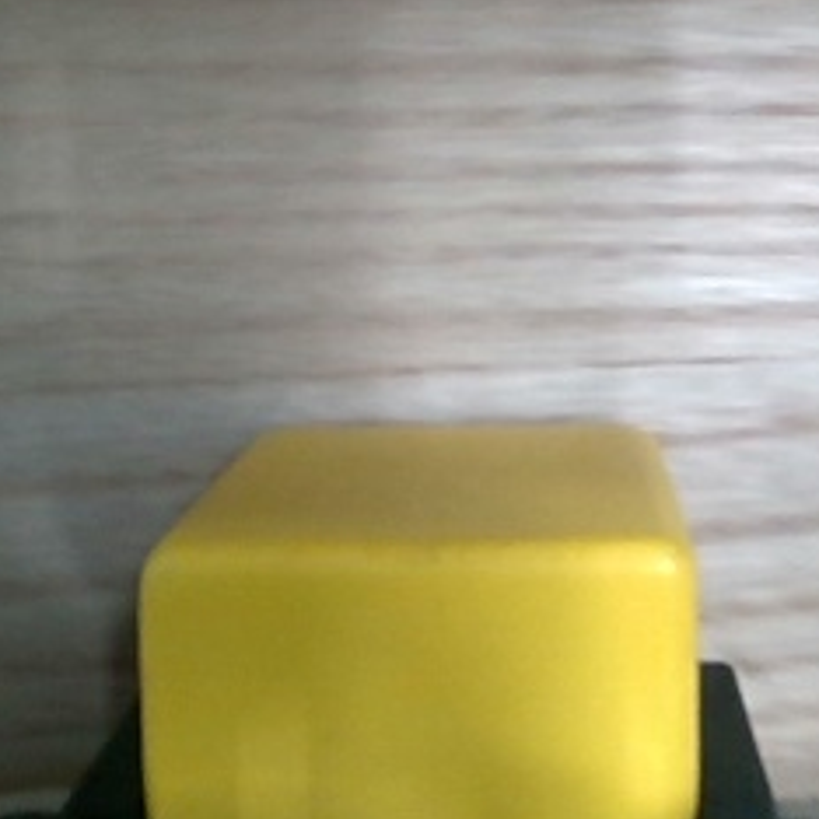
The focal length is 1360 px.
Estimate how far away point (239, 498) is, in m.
0.14
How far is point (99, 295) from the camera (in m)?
0.17
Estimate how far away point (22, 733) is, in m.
0.17
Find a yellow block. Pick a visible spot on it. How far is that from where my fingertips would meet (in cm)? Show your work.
Where the fingertips would meet: pixel (455, 736), depth: about 16.4 cm
Yellow block: pixel (421, 631), depth: about 12.0 cm
Ahead = object depth - fingertip depth = 12.0 - 16.4 = -4.4 cm
Right of the fingertips: about 0.0 cm
Down from the fingertips: about -2.5 cm
Total distance = sqrt(ahead^2 + right^2 + down^2) = sqrt((-4.4)^2 + 0.0^2 + (-2.5)^2) = 5.1 cm
